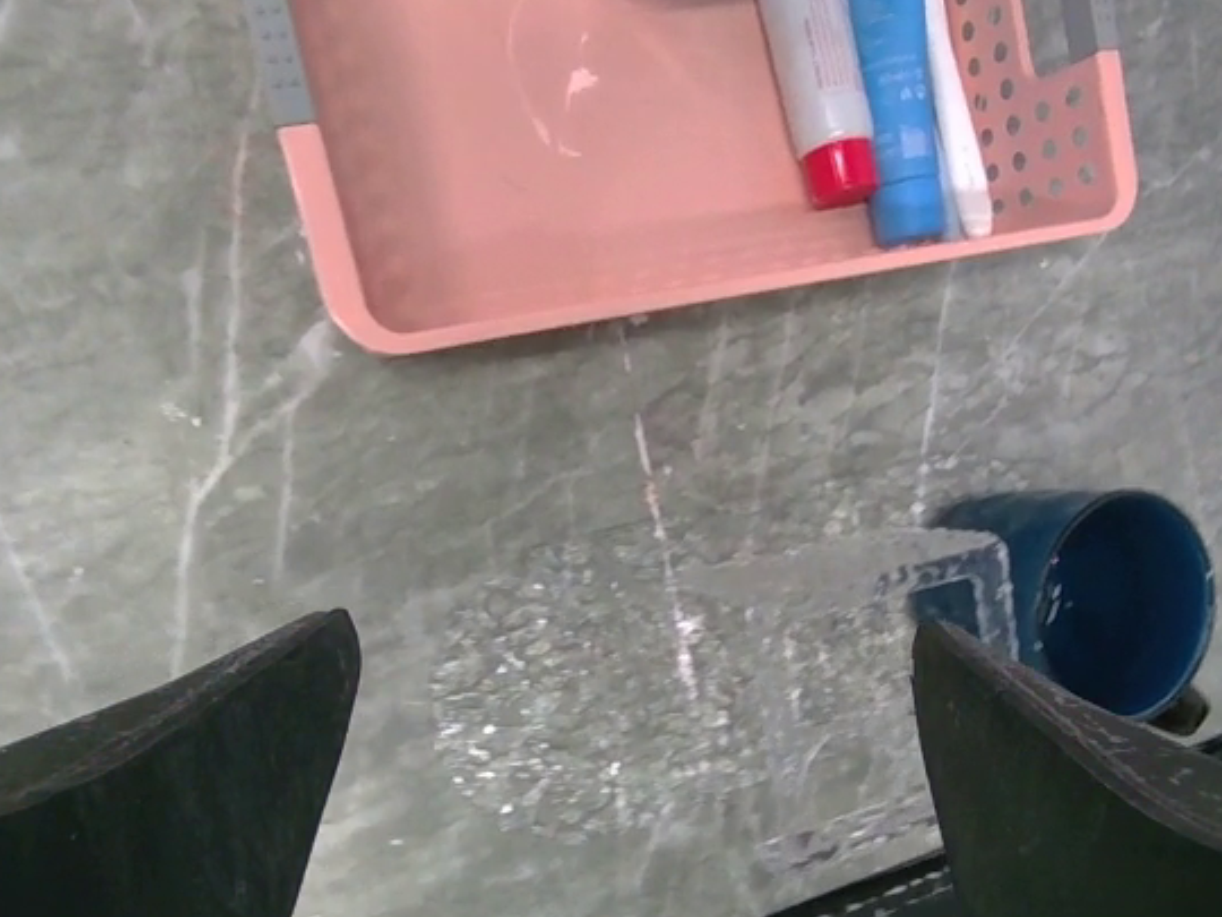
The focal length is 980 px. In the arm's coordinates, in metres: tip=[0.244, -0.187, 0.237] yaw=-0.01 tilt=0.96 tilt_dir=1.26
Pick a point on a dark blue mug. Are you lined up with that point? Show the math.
Dark blue mug: at (1107, 549)
Spot straight below the gripper: (416, 575)
Offset right in the picture ≈ 0.273 m
Offset up in the picture ≈ 0.012 m
Picture right, in the arm's axes = (cos(yaw), sin(yaw)) = (cos(-0.01), sin(-0.01)) = (1.000, -0.010)
Picture up, in the arm's axes = (-sin(yaw), cos(yaw)) = (0.010, 1.000)
Move = offset right · picture right + offset up · picture up = 0.273 · (1.000, -0.010) + 0.012 · (0.010, 1.000) = (0.273, 0.009) m
New position = tip + move = (0.244, -0.187) + (0.273, 0.009) = (0.517, -0.178) m
Length of the move = √(0.273² + 0.009²) = 0.273 m
Lined up (within 0.02 m)? 0.273 ≥ 0.02, so no
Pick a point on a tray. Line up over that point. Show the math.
Tray: at (528, 121)
Spot straight below the gripper: (416, 575)
Offset right in the picture ≈ 0.036 m
Offset up in the picture ≈ 0.169 m
Picture right, in the arm's axes = (cos(yaw), sin(yaw)) = (cos(-0.01), sin(-0.01)) = (1.000, -0.010)
Picture up, in the arm's axes = (-sin(yaw), cos(yaw)) = (0.010, 1.000)
Move = offset right · picture right + offset up · picture up = 0.036 · (1.000, -0.010) + 0.169 · (0.010, 1.000) = (0.038, 0.169) m
New position = tip + move = (0.244, -0.187) + (0.038, 0.169) = (0.282, -0.018) m
Length of the move = √(0.038² + 0.169²) = 0.173 m
Lined up before moving (within 0.02 m)? 0.173 ≥ 0.02, so no
